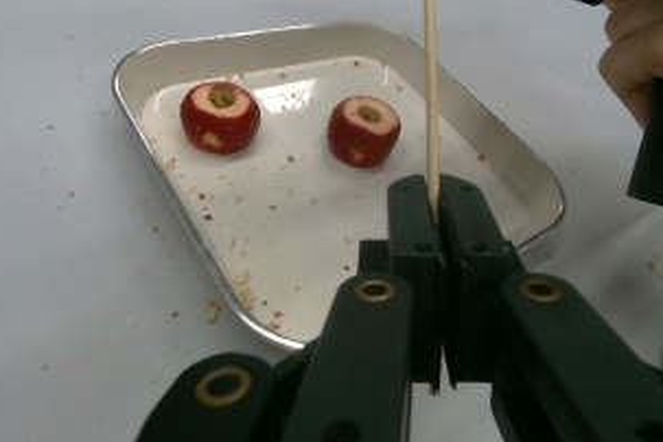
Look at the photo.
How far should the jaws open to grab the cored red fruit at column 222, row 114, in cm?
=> Probably around 2.8 cm.
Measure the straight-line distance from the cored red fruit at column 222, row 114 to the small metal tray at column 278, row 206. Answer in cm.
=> Around 4.0 cm.
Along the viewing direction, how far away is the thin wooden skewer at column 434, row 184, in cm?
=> I'd say 9.4 cm.
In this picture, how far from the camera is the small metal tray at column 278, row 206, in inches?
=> The depth is 6.9 in.
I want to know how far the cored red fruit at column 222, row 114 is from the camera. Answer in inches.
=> Around 6.9 in.
